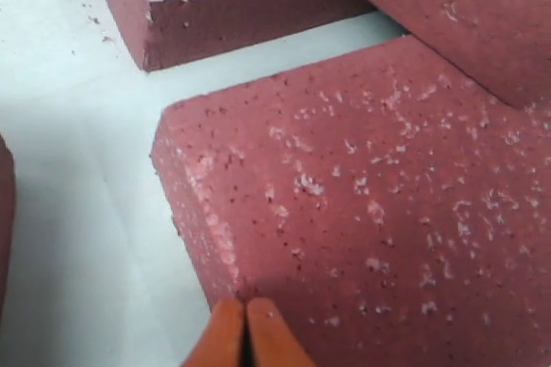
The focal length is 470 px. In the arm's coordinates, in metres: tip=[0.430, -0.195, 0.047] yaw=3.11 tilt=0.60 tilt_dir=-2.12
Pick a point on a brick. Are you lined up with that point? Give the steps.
Brick: at (361, 188)
Where the gripper would land if lowered vertically: (194, 320)
Error right in the image ≈ 0.039 m
Error up in the image ≈ 0.041 m
Image right, in the arm's axes = (cos(yaw), sin(yaw)) = (cos(3.11), sin(3.11)) = (-1.000, 0.032)
Image up, in the arm's axes = (-sin(yaw), cos(yaw)) = (-0.032, -1.000)
Move = error right * image right + error up * image up = 0.039 * (-1.000, 0.032) + 0.041 * (-0.032, -1.000) = (-0.040, -0.040) m
New position = tip + move = (0.430, -0.195) + (-0.040, -0.040) = (0.390, -0.235) m
Length of the move = sqrt((-0.040)^2 + (-0.040)^2) = 0.057 m
Lined up (within 0.02 m)? 0.057 >= 0.02, so no
